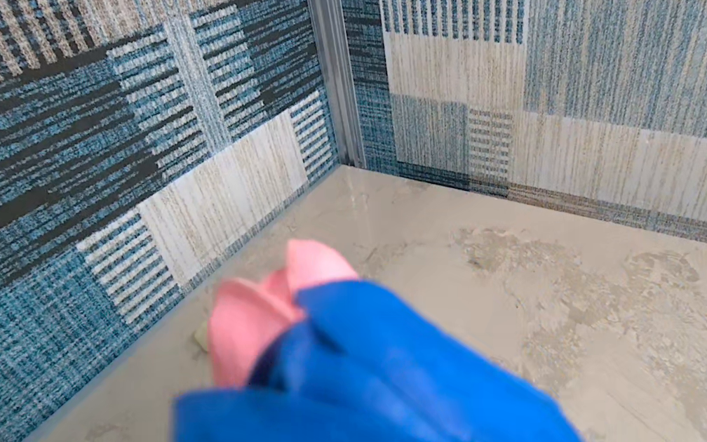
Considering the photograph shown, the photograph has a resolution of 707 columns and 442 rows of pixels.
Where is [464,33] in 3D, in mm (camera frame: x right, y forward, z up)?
(153, 639, 233)

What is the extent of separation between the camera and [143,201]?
574 mm

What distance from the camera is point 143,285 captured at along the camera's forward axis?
587 mm

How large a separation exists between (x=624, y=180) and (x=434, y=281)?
0.310 metres

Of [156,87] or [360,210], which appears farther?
[360,210]

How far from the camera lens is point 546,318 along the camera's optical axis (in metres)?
0.474

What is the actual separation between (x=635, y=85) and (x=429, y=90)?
28.9cm

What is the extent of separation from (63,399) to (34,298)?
0.106 meters

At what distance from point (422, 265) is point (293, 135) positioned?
291mm

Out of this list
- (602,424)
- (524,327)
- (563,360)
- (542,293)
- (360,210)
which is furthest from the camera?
(360,210)

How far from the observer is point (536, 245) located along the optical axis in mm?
570

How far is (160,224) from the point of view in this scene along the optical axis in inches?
23.43

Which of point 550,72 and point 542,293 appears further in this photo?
point 550,72

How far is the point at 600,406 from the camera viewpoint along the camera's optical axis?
1.251 ft

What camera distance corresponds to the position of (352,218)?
67.9 centimetres

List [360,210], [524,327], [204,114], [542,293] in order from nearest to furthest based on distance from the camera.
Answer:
[524,327]
[542,293]
[204,114]
[360,210]

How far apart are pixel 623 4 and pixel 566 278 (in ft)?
0.980

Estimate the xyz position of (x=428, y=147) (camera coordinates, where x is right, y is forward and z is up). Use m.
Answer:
(0.127, 0.770, 0.109)

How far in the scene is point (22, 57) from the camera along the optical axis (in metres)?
0.469

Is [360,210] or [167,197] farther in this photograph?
[360,210]

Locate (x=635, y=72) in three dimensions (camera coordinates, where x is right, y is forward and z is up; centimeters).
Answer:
(34.1, 53.4, 16.9)

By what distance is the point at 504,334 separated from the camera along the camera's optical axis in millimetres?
469

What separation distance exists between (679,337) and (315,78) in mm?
601
